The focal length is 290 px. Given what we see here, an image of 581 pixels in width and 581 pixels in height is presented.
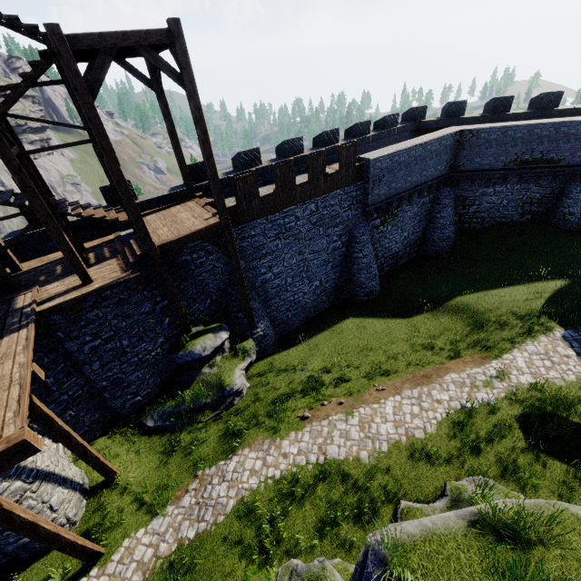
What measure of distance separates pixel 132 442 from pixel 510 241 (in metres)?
25.3

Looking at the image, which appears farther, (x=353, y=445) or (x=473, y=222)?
(x=473, y=222)

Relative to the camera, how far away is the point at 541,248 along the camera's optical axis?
18906 mm

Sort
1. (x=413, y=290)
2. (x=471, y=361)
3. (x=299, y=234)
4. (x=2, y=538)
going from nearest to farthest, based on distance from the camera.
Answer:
1. (x=2, y=538)
2. (x=471, y=361)
3. (x=299, y=234)
4. (x=413, y=290)

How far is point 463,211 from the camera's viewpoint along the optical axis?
22.2 metres

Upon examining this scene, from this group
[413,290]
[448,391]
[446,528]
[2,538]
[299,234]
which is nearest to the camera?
[446,528]

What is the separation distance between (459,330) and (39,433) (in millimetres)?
18563

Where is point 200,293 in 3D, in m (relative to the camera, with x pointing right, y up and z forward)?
(-4.25, -0.15, 13.66)

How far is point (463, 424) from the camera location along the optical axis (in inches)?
412

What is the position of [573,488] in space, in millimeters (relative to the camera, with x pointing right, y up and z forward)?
(8426, -5911, 8656)

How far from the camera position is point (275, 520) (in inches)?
347

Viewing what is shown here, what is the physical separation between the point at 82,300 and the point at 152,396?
5013mm

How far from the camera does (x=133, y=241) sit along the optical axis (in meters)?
11.6

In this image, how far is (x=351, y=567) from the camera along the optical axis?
6.95 m

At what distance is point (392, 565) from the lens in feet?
15.4

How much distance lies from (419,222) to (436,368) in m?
12.5

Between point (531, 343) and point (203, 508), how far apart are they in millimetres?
14926

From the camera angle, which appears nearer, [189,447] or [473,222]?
[189,447]

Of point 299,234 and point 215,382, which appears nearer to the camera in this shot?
point 215,382

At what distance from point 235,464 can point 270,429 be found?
169 centimetres

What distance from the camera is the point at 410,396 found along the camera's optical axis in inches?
458

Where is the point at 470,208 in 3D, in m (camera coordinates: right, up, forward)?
(13.62, 6.21, 21.95)

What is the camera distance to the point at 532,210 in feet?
69.8
